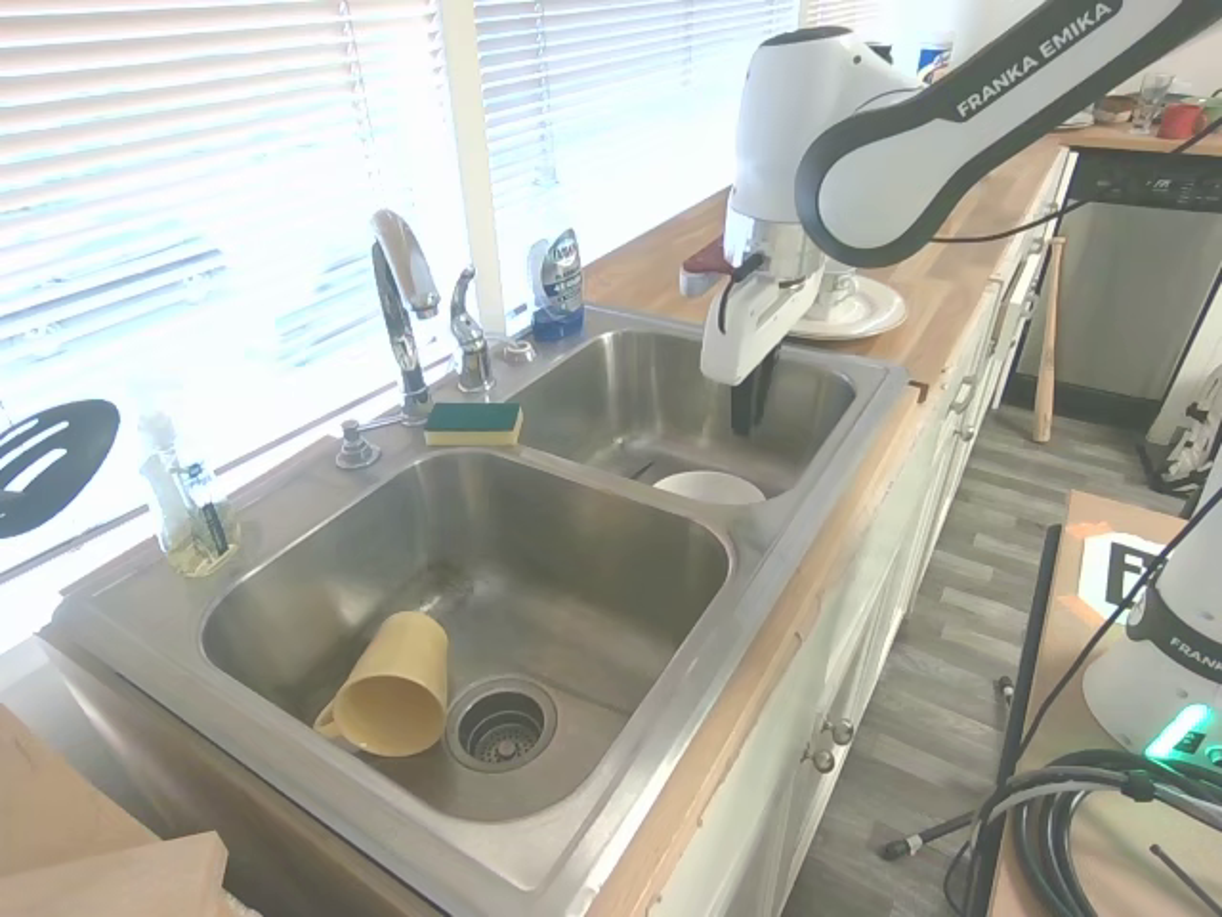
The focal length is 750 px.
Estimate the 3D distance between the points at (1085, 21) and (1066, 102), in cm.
4.0
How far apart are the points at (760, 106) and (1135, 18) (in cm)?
23.6
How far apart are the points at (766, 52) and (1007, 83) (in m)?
0.19
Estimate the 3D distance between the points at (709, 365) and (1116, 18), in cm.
33.9
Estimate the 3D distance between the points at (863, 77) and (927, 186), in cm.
13.3
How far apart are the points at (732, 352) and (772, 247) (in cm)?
9.2
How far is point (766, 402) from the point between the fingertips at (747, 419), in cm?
2.6
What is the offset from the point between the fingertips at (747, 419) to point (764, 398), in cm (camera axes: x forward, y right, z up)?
-0.5, 1.6, 2.1
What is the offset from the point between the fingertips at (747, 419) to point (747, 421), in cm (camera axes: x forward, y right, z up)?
-3.0, -0.5, -0.3
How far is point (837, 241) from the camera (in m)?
0.51
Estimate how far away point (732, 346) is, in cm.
62.0
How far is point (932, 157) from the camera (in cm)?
46.5
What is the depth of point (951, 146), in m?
0.46
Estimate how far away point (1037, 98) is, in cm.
43.7
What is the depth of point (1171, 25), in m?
0.40
